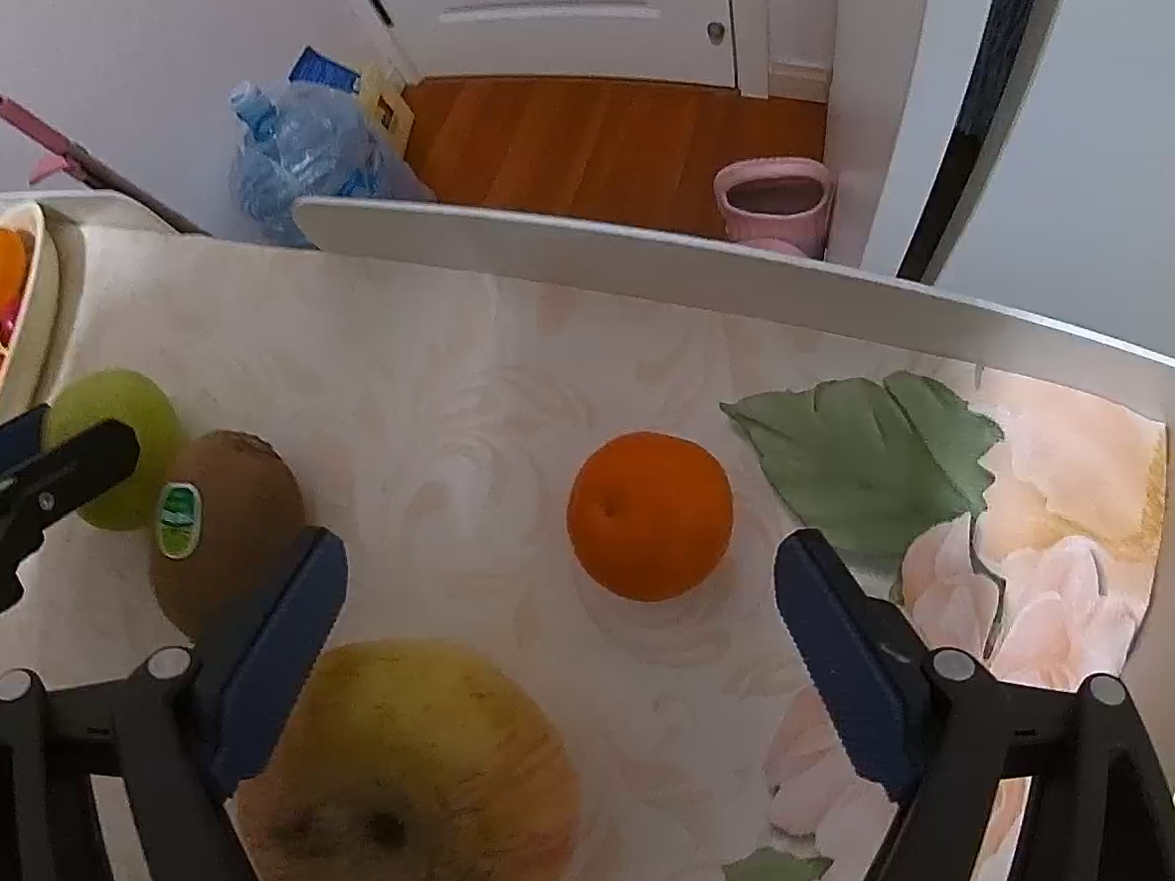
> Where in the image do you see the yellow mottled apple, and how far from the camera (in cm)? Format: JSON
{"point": [407, 800], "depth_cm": 8.1}
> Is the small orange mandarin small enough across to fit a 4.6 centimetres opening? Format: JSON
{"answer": true}
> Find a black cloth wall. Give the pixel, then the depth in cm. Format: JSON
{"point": null, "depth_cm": null}
